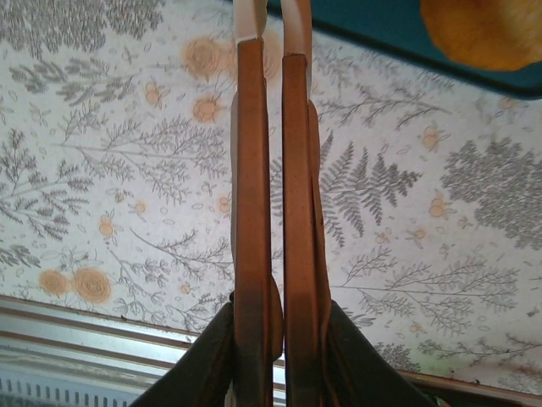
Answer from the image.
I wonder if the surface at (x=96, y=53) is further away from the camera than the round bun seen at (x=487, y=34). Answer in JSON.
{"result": true}
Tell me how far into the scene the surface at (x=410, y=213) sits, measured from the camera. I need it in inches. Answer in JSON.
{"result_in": 11.0}
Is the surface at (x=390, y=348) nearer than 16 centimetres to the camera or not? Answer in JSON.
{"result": false}
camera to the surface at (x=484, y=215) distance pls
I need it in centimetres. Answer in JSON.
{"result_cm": 27.5}
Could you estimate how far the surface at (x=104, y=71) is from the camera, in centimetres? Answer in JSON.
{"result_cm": 26.5}
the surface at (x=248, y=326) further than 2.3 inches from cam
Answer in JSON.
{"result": true}
